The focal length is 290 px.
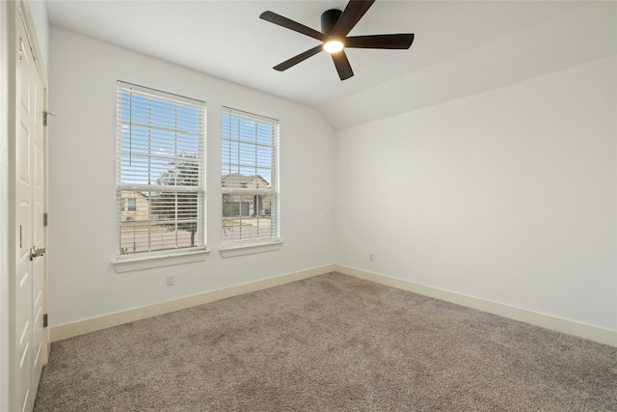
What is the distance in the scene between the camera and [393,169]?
167 inches

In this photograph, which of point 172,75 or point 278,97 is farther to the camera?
point 278,97

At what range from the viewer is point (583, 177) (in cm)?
271

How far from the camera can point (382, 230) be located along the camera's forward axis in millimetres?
4379

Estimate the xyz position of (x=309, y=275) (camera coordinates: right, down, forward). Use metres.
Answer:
(0.02, 1.11, 4.66)

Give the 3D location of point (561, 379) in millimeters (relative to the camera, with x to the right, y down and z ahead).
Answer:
(1785, 1224, 2053)

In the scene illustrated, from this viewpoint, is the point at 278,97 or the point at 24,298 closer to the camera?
the point at 24,298

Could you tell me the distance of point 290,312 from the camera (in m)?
3.24

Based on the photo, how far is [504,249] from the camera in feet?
10.5

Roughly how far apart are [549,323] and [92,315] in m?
4.42

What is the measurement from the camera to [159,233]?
10.5 feet

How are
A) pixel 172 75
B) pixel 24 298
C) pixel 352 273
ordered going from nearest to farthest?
pixel 24 298 → pixel 172 75 → pixel 352 273

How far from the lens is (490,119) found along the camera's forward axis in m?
3.30

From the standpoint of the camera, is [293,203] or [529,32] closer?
[529,32]

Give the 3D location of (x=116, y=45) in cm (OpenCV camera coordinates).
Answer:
(-190, -158, 287)

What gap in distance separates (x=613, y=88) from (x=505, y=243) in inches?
65.4

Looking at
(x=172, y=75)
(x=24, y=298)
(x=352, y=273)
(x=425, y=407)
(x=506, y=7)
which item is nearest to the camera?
(x=24, y=298)

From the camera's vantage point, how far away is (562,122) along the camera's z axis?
2.81 meters

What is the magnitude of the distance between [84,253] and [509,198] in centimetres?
432

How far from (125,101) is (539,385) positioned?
4239mm

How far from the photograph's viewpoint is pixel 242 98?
385 cm

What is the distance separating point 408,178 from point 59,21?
4052 millimetres

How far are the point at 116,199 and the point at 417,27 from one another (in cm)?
325
